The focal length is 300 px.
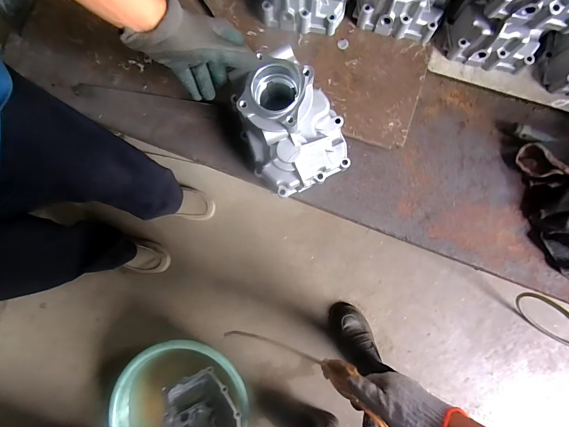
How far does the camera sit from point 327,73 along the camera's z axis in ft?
2.060

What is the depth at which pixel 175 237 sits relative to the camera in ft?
3.437

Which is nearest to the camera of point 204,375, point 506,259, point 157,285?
point 506,259

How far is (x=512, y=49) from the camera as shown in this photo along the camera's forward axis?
565 mm

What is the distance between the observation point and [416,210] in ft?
2.011

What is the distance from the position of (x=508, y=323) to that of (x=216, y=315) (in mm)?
941

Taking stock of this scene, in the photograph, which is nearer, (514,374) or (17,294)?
(17,294)

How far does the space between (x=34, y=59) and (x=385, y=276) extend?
3.577 ft

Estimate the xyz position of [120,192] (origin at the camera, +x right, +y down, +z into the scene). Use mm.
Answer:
(-357, -46, 664)

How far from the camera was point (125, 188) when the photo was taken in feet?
2.184

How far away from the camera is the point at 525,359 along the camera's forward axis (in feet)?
3.155

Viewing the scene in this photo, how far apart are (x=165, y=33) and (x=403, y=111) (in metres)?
0.462

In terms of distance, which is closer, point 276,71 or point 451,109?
point 276,71

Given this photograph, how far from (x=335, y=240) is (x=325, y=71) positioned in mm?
541

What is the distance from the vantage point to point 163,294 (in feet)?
3.386

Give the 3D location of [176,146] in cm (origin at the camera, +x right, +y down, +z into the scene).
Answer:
(-22.2, -13.9, 62.7)

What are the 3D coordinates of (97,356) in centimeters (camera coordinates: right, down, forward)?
(-61.3, 47.0, 99.9)

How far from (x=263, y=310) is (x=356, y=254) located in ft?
1.190

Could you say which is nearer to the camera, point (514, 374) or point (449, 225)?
point (449, 225)

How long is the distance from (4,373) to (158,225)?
2.367 ft

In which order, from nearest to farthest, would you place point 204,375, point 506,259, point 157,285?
1. point 506,259
2. point 204,375
3. point 157,285

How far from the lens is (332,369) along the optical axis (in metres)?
0.420

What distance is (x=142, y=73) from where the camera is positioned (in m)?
0.647
